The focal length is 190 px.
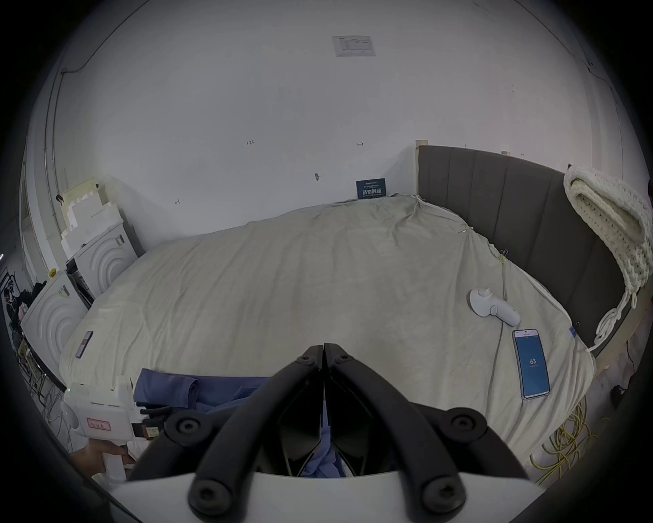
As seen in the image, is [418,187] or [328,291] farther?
[418,187]

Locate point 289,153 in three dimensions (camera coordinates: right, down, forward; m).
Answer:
(-0.208, -0.607, 0.966)

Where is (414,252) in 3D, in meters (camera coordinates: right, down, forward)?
(0.261, -0.029, 0.537)

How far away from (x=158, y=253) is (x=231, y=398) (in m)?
1.220

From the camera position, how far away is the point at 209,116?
787 mm

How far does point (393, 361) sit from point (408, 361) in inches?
1.03

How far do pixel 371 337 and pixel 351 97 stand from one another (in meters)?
1.136

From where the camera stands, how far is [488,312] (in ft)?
1.017

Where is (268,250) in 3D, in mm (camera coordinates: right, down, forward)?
(-221, -44, 708)

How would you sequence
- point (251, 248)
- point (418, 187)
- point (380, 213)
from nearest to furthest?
point (251, 248) < point (380, 213) < point (418, 187)

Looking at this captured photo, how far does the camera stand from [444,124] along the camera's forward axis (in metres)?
0.858

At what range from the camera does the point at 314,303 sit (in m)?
0.447

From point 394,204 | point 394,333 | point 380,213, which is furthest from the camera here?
point 394,204

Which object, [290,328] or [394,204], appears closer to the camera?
[290,328]

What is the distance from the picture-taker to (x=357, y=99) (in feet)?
2.656

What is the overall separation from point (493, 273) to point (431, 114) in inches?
40.84

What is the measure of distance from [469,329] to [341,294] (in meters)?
0.299

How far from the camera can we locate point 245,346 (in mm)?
368

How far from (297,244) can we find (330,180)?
1.840 ft

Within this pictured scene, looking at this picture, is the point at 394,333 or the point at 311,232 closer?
the point at 394,333

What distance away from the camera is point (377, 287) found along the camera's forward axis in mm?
455

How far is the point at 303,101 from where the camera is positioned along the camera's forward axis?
808 millimetres

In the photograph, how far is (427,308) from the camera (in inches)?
14.55
